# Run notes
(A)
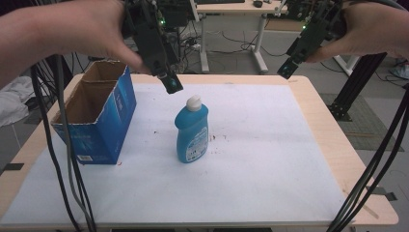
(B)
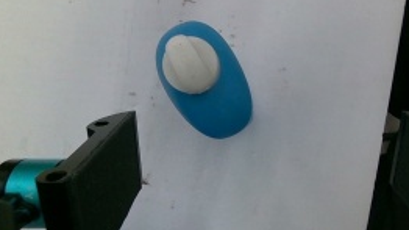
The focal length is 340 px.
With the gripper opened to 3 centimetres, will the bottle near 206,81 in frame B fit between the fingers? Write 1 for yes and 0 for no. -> 0
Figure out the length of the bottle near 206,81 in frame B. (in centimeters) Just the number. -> 8.1
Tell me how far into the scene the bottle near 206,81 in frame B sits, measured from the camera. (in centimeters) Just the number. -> 19.6
